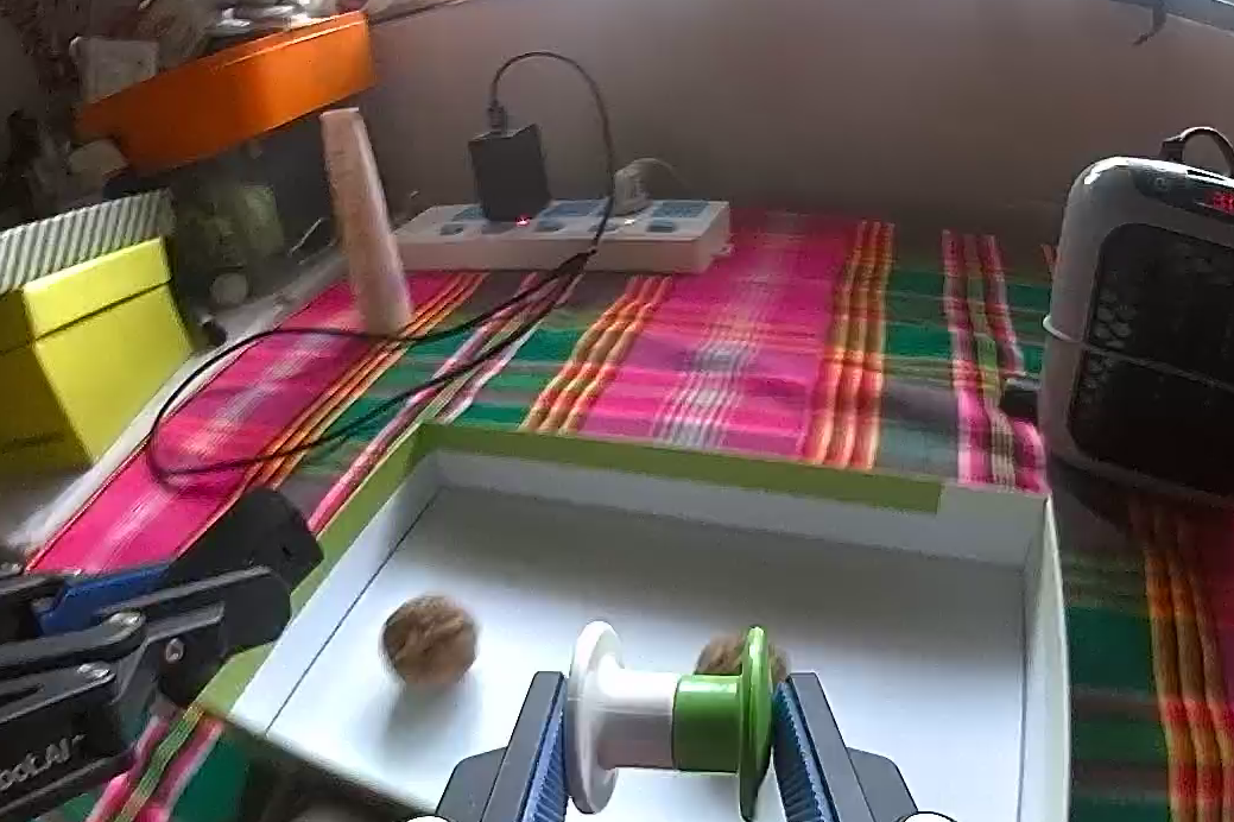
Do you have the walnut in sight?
yes
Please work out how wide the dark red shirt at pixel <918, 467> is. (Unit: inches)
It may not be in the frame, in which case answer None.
None
